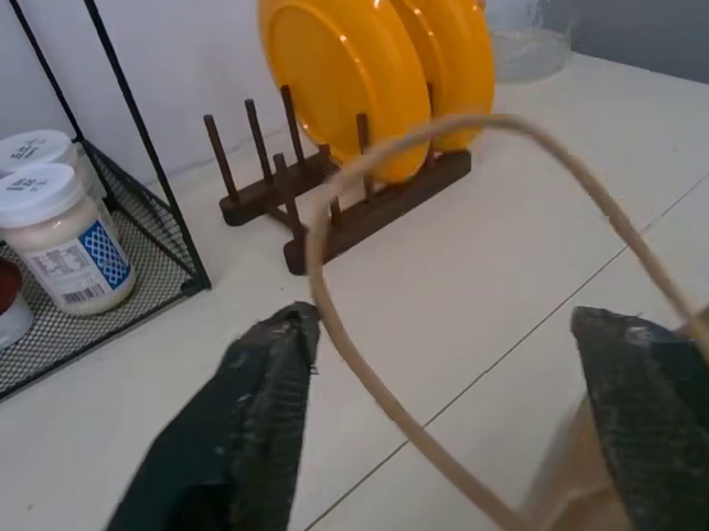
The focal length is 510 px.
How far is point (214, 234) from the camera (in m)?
0.423
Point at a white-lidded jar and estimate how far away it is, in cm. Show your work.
Position in the image: (47, 216)
Edge pixels: (17, 173), (110, 308)
Apparent size = √((110 − 17)² + (308 − 173)²) = 164 px
Actual size ≈ 10.3 cm
Depth = focal length × actual size ÷ apparent size = 510 × 10.3 ÷ 164 = 32.0 cm
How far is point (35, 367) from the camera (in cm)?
32.7
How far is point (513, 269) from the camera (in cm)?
36.5
